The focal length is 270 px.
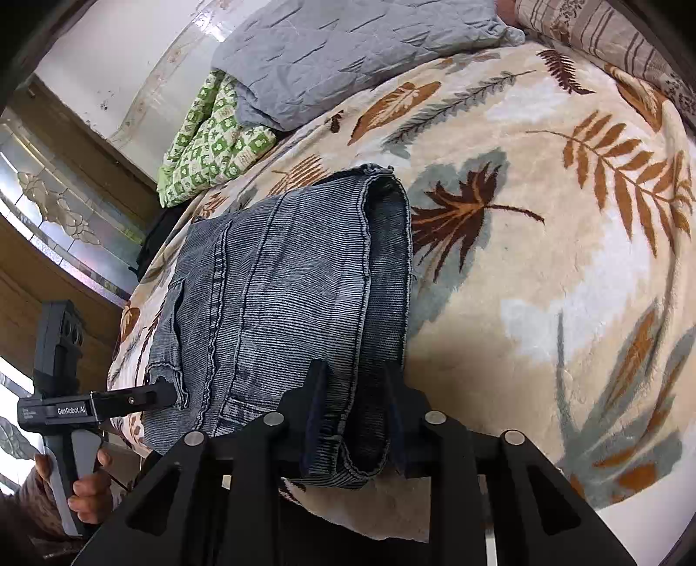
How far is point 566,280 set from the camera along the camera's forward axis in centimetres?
10.1

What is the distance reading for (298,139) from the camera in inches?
17.74

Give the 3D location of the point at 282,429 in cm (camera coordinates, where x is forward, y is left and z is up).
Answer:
(7.2, 2.1, -3.9)

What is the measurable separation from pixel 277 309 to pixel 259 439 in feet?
0.253

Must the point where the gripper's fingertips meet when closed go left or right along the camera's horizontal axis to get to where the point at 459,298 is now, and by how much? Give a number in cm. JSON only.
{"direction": "right", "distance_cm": 5.3}

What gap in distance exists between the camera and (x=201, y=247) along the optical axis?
0.700ft

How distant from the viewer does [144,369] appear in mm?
320

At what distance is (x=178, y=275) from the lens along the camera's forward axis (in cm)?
21.5

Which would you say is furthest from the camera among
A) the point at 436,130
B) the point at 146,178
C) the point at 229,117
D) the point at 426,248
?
the point at 146,178

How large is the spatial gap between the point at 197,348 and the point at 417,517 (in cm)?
16.5

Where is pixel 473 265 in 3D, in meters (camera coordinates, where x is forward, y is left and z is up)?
(0.133, -0.065, 0.017)

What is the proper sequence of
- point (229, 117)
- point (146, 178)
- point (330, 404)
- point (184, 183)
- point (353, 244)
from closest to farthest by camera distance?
point (330, 404)
point (353, 244)
point (229, 117)
point (184, 183)
point (146, 178)

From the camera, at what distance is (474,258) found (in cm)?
13.5

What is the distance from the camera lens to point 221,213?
45.8 cm

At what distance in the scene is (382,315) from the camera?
0.125 m

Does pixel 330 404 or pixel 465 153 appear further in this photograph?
pixel 465 153

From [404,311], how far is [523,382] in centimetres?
6.6

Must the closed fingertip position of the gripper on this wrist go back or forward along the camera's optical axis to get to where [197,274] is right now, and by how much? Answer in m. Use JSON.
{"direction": "forward", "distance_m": 0.056}

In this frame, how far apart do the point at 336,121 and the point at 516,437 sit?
444 millimetres

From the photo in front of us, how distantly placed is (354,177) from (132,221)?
1.185 m

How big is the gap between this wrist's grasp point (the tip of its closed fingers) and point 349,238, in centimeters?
6.6

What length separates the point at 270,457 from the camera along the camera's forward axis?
0.060 m

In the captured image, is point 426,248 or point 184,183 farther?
point 184,183

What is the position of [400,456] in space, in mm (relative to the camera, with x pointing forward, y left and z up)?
(68, -14, -46)

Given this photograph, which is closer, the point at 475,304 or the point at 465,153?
the point at 475,304

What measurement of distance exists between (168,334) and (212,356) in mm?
69

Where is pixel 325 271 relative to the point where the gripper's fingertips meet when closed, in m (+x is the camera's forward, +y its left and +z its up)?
(0.002, 0.015, 0.049)
